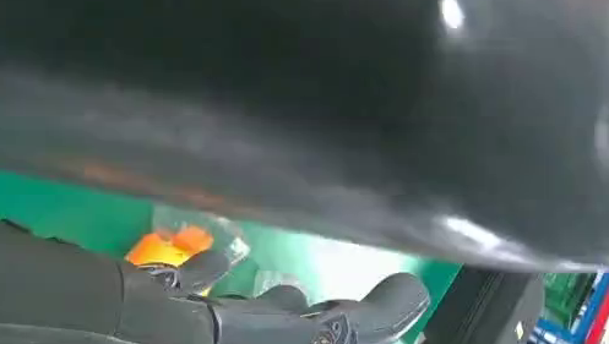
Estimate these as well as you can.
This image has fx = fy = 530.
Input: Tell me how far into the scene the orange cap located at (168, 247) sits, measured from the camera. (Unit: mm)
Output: Roughly 290 mm
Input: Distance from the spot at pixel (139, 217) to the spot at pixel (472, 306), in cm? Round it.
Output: Roughly 61 cm
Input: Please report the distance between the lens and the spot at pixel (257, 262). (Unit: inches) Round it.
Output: Roughly 16 in
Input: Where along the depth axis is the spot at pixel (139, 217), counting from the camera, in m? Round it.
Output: Roughly 0.29 m
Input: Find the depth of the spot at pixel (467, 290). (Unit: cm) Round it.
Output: Roughly 79 cm
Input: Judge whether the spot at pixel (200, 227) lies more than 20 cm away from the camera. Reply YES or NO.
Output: YES
